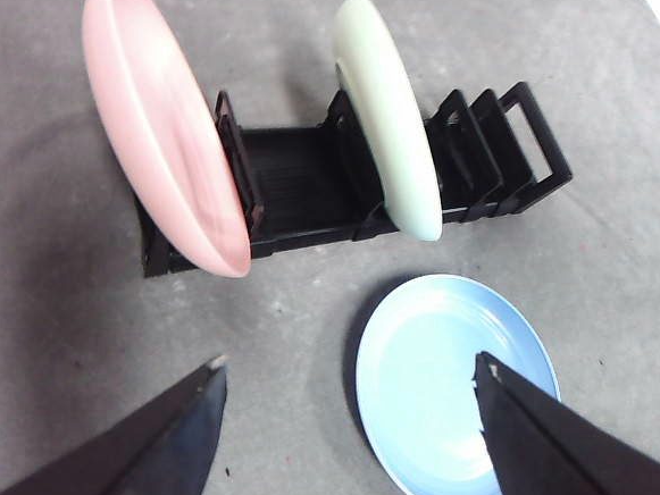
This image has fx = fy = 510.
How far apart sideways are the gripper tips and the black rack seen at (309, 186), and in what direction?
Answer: Taken left-right from the claw, the black rack is located 1.6 inches to the left.
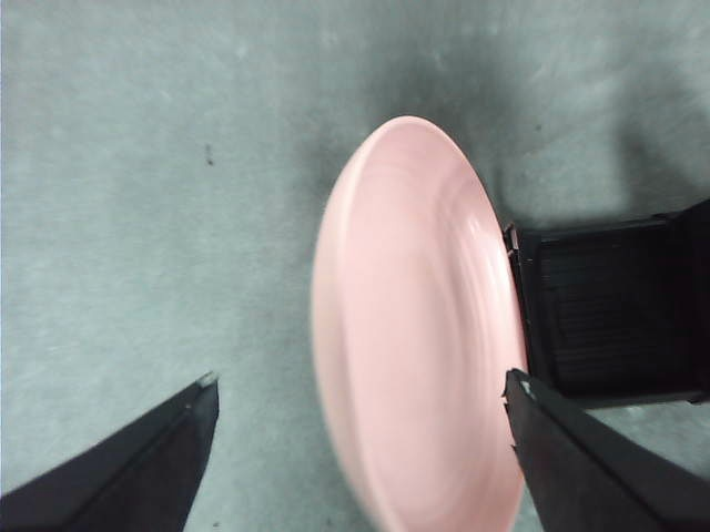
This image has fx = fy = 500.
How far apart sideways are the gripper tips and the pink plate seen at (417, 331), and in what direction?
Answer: Taken left-right from the claw, the pink plate is located 1.0 inches to the right.
